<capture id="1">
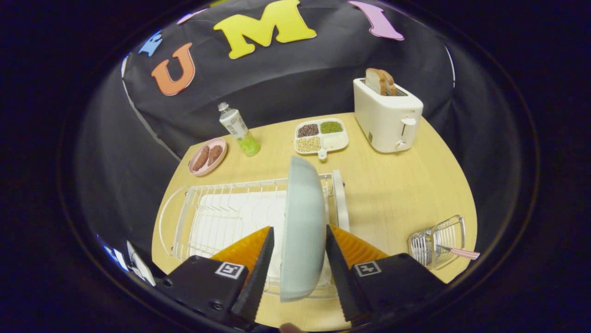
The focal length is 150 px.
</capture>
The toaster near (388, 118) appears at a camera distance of 26.1 centimeters.
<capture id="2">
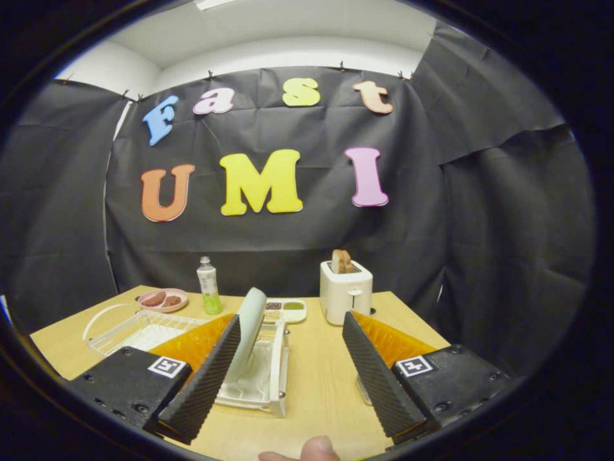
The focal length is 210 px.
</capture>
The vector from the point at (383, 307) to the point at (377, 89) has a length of 109.5 centimeters.
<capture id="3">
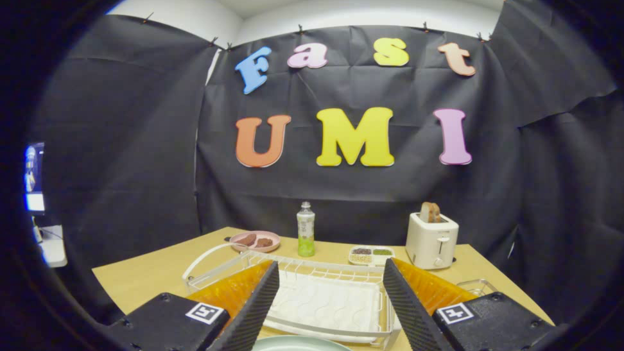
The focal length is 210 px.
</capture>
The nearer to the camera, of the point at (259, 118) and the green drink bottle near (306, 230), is the green drink bottle near (306, 230).
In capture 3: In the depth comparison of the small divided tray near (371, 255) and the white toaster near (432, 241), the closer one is the white toaster.
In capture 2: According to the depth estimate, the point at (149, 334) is 32.2 centimeters from the camera.
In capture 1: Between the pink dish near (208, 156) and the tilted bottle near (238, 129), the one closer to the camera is the tilted bottle.
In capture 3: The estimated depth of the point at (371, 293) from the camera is 37.7 centimeters.
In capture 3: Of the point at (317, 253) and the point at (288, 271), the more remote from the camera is the point at (317, 253).
